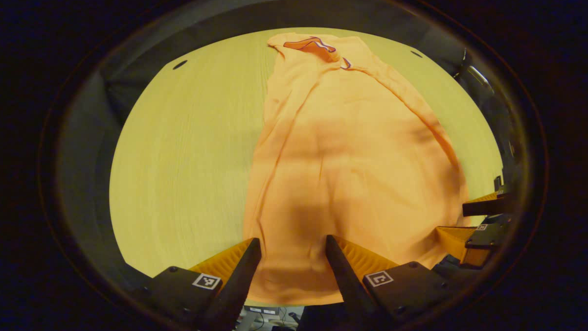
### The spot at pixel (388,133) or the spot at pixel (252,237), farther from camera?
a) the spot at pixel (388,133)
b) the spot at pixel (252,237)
a) the spot at pixel (388,133)

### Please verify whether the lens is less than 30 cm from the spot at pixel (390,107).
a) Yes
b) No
a) Yes

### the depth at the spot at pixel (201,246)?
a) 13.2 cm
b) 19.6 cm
a) 13.2 cm

